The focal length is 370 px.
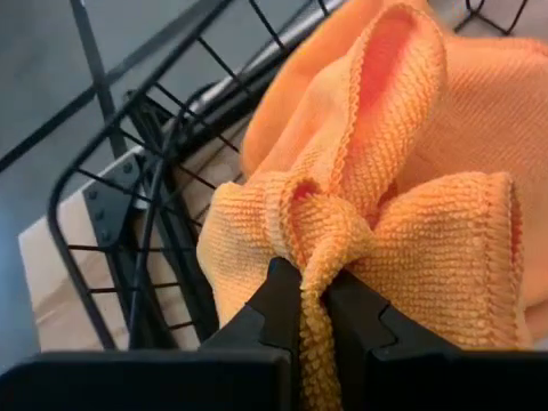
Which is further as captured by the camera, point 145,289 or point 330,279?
point 145,289

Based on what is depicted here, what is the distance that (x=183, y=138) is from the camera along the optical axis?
0.292 meters

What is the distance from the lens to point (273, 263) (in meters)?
0.101

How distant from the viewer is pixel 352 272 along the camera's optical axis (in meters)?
0.099

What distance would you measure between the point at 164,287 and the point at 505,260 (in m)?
0.239

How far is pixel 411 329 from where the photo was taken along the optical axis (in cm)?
6.4

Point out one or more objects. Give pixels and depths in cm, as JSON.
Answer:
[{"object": "orange towel", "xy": [452, 194], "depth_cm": 9.3}]

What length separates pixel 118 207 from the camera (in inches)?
11.67

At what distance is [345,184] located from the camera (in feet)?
0.339

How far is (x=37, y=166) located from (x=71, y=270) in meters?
1.791

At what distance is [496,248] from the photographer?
0.089m

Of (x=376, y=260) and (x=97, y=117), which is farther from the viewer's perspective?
(x=97, y=117)

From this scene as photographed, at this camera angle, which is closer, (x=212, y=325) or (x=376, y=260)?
(x=376, y=260)

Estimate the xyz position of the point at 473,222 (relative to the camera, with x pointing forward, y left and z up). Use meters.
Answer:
(0.090, -0.049, -0.004)

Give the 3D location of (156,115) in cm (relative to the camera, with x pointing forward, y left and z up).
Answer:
(30.1, 9.5, 7.3)

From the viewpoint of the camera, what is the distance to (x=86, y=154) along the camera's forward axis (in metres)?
0.180

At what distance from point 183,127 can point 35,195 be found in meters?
1.652

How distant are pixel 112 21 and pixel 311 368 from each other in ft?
6.378
